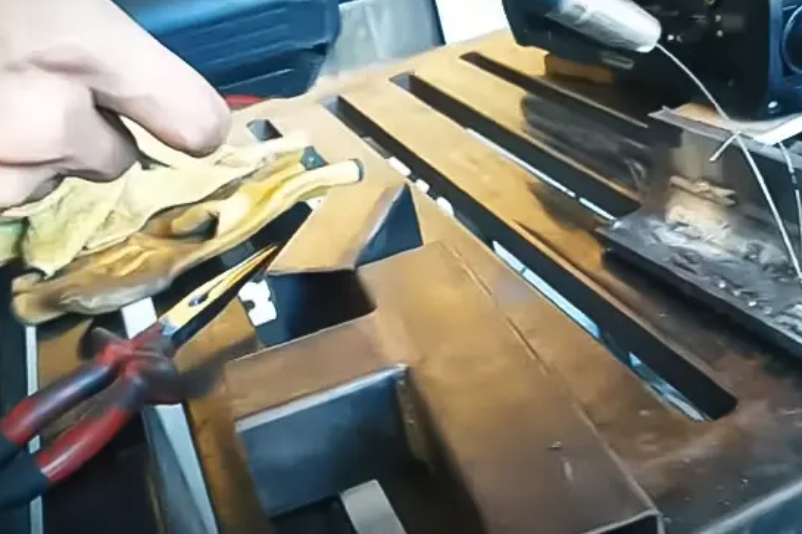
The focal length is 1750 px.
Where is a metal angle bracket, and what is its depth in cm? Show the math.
Pixel: (339, 258)
Edge pixels: (264, 342), (405, 184)
Span in pixels = √((405 - 264)² + (342 - 184)²) = 212 px
Actual span ≈ 11.7 cm
Distance = focal length · actual span / span in pixels = 1750 · 11.7 / 212 = 96.6 cm
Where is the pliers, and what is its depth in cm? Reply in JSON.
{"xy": [112, 393], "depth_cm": 89.6}
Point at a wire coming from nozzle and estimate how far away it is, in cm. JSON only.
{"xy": [754, 171], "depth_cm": 94.9}
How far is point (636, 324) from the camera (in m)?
0.89
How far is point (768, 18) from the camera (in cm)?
100.9
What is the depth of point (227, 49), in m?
0.83
